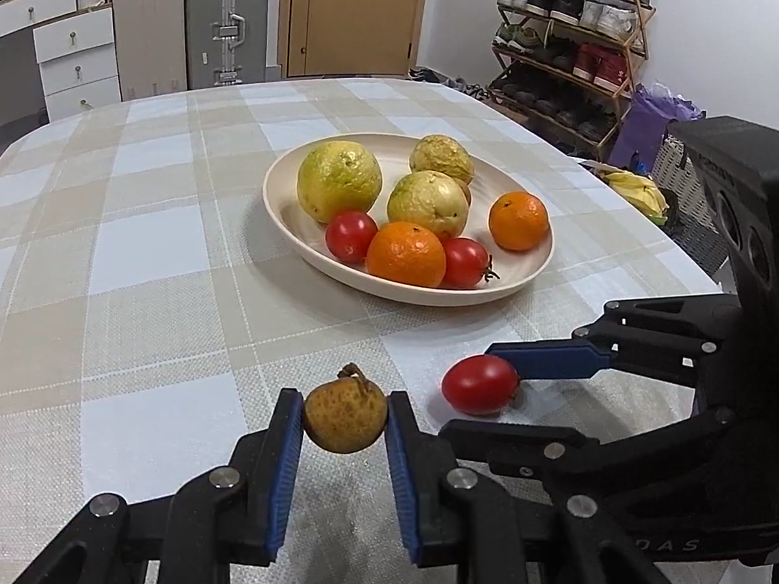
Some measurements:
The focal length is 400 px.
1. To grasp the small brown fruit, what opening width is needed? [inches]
0.9
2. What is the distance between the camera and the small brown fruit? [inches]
4.0
